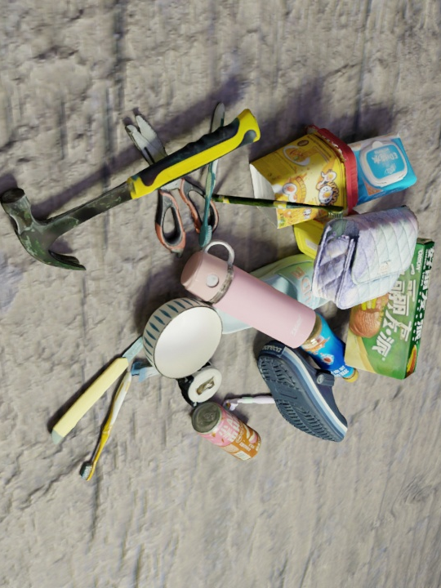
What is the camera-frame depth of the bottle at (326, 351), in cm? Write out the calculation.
Edge pixels: (313, 326), (355, 380)
Physical size across the view ≈ 12.1 cm
Size in the image = sqrt((355 - 313)^2 + (380 - 326)^2) = 68 px
Focal length ≈ 750 px
Depth = focal length * physical size / size in the image = 750 * 12.1 / 68 = 133.5 cm
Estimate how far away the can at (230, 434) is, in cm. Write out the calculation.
Edge pixels: (193, 408), (257, 451)
Physical size across the view ≈ 12.9 cm
Size in the image = sqrt((257 - 193)^2 + (451 - 408)^2) = 77 px
Depth = focal length * physical size / size in the image = 750 * 12.9 / 77 = 125.6 cm
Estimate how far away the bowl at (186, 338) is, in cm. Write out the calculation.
Edge pixels: (178, 298), (178, 379)
Physical size across the view ≈ 11.5 cm
Size in the image = 379 - 298 = 81 px
Depth = focal length * physical size / size in the image = 750 * 11.5 / 81 = 106.5 cm
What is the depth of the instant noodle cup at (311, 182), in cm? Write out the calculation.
Edge pixels: (250, 175), (357, 175)
Physical size across the view ≈ 15.0 cm
Size in the image = 357 - 250 = 107 px
Depth = focal length * physical size / size in the image = 750 * 15.0 / 107 = 105.1 cm
